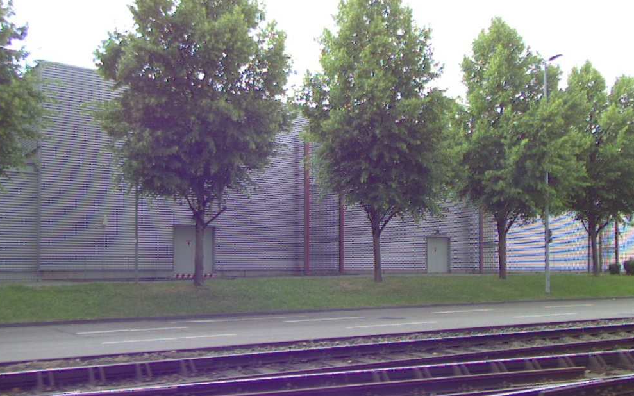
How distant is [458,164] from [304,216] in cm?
834

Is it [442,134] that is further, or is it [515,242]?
[515,242]

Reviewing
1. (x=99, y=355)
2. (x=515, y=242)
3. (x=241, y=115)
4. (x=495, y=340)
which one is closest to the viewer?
(x=99, y=355)

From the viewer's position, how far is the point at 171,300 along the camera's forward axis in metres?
20.6

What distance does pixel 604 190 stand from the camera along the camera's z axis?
38.0 m

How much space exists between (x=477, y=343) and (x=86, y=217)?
68.1 feet

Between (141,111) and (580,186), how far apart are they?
2813 centimetres

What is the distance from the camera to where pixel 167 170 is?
68.6 feet

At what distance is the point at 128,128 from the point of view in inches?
841

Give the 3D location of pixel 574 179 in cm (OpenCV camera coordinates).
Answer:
(1298, -85, 3417)

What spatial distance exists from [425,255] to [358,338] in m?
31.5

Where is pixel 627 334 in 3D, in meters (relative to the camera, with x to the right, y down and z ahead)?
(5.37, 2.30, 11.61)

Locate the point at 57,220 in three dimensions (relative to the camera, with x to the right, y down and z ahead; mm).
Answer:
(-11310, 920, 26436)

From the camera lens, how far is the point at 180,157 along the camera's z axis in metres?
21.3

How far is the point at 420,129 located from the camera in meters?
27.1

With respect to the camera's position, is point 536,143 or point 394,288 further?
point 536,143

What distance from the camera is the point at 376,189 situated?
26762 mm

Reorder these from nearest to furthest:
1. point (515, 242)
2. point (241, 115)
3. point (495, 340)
point (495, 340), point (241, 115), point (515, 242)

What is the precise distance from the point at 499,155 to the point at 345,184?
767 cm

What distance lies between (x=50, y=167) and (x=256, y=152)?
31.0ft

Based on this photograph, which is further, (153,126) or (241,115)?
(241,115)

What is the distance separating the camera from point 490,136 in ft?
110

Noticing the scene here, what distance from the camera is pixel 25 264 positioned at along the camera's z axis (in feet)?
84.1
